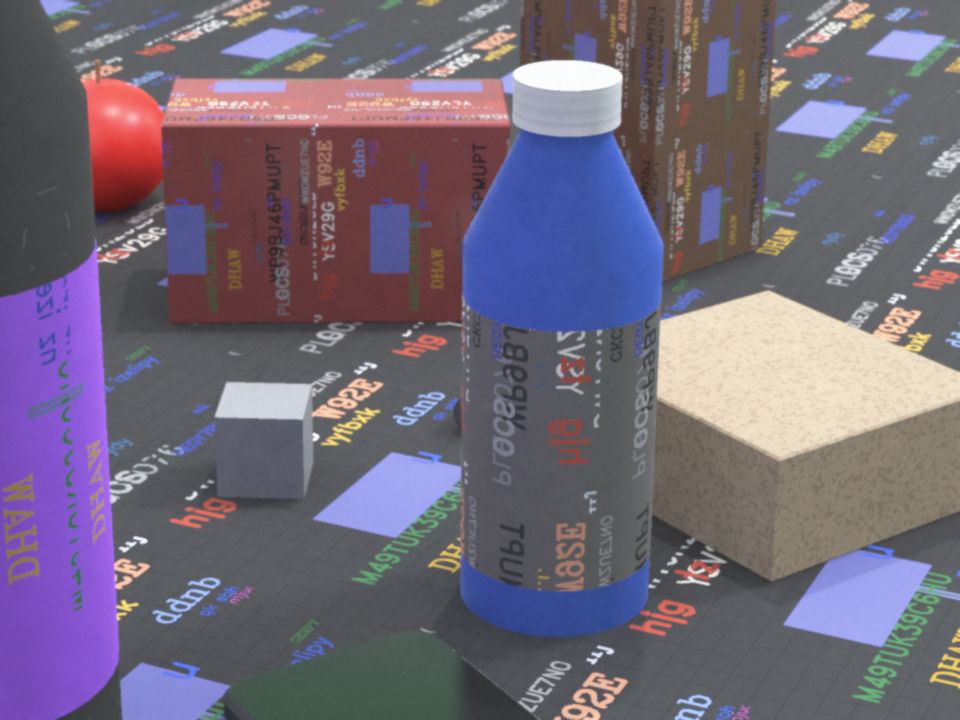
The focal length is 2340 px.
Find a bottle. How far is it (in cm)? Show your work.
Pixel: (560, 368)
Edges: (556, 636), (566, 61)
Size in the image = sqrt((566 - 556)^2 + (636 - 61)^2) = 575 px
Real size: about 16.6 cm
Depth = focal length * real size / size in the image = 2340 * 16.6 / 575 = 67.6 cm
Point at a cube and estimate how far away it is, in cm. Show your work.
Pixel: (264, 440)
Edges: (264, 383), (264, 497)
Size in the image = 497 - 383 = 114 px
Real size: about 3.9 cm
Depth = focal length * real size / size in the image = 2340 * 3.9 / 114 = 80.1 cm
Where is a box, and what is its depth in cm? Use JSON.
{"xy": [798, 435], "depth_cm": 71.2}
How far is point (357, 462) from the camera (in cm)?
78.9
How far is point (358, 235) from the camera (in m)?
0.891
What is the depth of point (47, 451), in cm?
53.6
